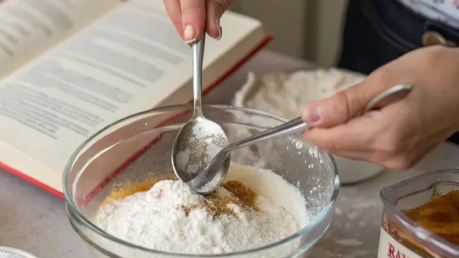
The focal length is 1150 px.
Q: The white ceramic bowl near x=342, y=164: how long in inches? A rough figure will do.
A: Approx. 5 inches
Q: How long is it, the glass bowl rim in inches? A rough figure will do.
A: Approx. 8 inches
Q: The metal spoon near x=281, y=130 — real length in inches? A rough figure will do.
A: Approx. 7 inches
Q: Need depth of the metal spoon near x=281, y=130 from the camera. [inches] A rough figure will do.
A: Approx. 32 inches
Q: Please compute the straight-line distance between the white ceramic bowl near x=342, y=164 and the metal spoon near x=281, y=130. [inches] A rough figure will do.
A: Approx. 6 inches
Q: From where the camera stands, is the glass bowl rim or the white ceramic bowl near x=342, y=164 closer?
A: The glass bowl rim
